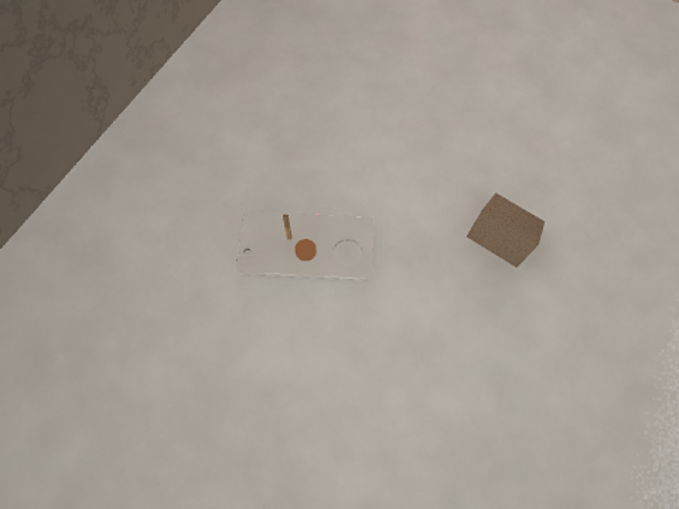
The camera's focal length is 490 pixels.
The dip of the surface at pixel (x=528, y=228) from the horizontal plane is 41°.
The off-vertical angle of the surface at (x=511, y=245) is 0°.
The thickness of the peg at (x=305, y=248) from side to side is 0.8 in.
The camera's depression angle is 67°.
